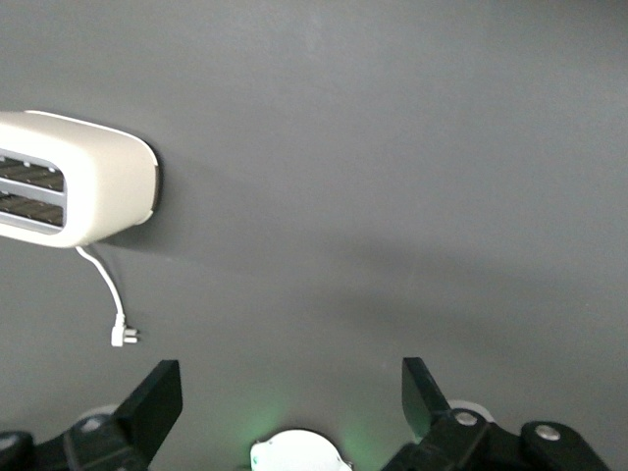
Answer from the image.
(1) Estimate the distance from the camera to the surface at (469,110). Give it in mm.
Solution: ~500 mm.
(2) How far away from the viewer does the surface at (605,194) sit? Give it in mm.
Solution: ~511 mm.
(3) How far away does the surface at (461,316) sit from the point where this was shot? Give it in mm.
Solution: ~585 mm.
